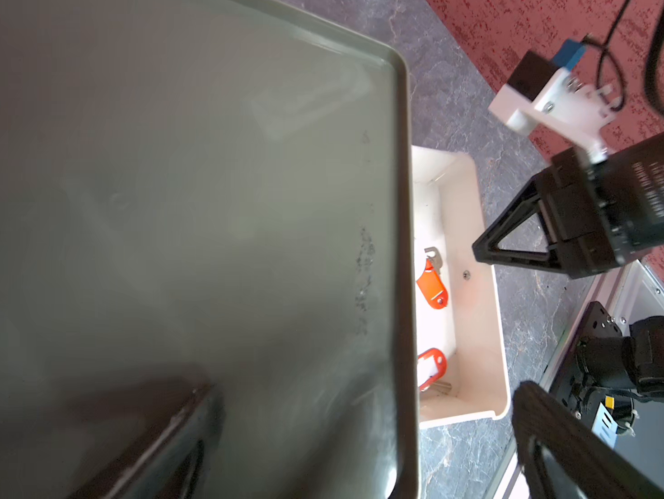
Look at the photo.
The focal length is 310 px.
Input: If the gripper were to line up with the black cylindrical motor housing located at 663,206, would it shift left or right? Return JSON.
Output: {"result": "right"}
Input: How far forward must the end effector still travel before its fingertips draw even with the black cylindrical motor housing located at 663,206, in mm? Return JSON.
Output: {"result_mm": 82}
